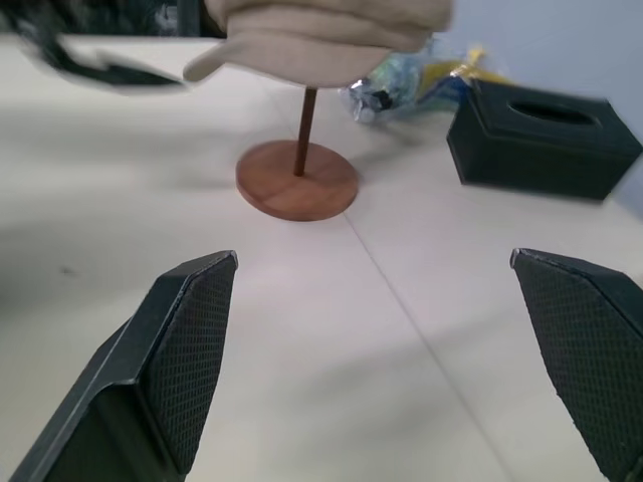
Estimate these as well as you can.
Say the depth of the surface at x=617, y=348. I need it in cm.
~6.6 cm.
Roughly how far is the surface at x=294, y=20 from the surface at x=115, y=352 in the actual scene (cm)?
~33.3 cm.
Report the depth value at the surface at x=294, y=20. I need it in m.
~0.327 m.
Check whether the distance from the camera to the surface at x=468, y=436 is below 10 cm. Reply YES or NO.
NO.
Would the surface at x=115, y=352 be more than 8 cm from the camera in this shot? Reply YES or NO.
NO.
